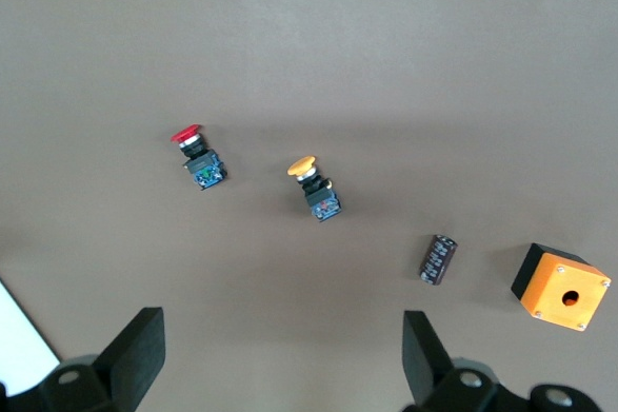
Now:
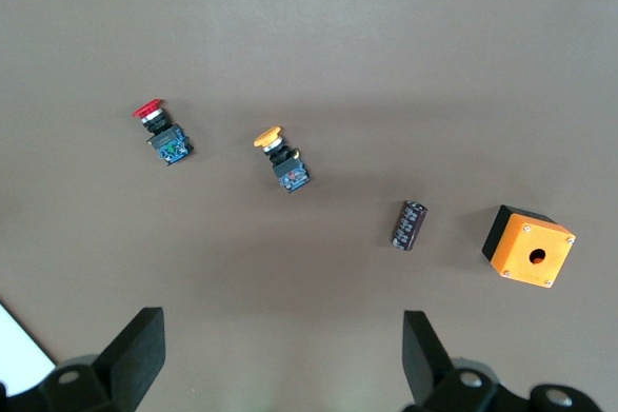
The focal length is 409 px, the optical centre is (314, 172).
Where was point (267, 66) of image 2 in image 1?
[305, 97]
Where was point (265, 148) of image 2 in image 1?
[299, 177]
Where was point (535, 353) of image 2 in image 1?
hidden
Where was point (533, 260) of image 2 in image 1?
[565, 302]
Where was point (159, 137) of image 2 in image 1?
[195, 162]
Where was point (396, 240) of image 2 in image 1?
[424, 274]
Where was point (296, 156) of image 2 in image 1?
[329, 186]
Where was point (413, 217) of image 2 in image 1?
[443, 252]
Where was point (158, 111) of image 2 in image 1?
[196, 136]
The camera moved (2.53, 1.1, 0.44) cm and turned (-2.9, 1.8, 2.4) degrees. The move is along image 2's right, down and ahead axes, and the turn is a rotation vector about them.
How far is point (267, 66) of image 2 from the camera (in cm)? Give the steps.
Match in image 1: (305, 97)
Lens distortion: small
With the camera's turn undone = (305, 97) rotated by (2.9, -1.8, -2.4) degrees = (288, 76)
Disparity in x = 288 - 267 = 21 px
Pixels from centre = 288 - 314 = -26 px
Depth = (focal length · move right - pixels from centre · move ahead) / disparity = (409 · 2.53 - (-26) · 0.44) / 21 = (1034.77 - (-11.44)) / 21 = 1046.21 / 21 = 49.8 cm
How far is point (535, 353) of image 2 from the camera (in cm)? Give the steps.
Match in image 1: hidden, so can't triangulate
Depth ≈ 62.5 cm
